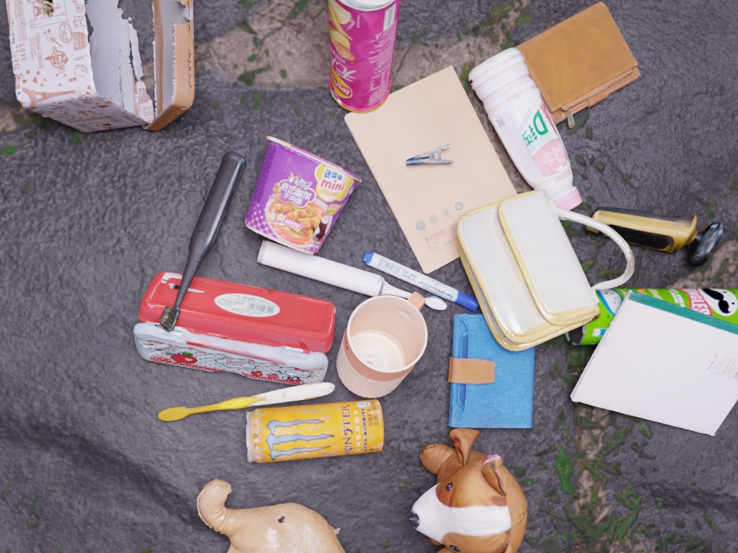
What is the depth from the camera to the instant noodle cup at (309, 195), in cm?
75.8
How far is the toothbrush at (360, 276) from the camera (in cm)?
80.1
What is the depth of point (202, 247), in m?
0.723
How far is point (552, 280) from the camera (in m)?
0.754
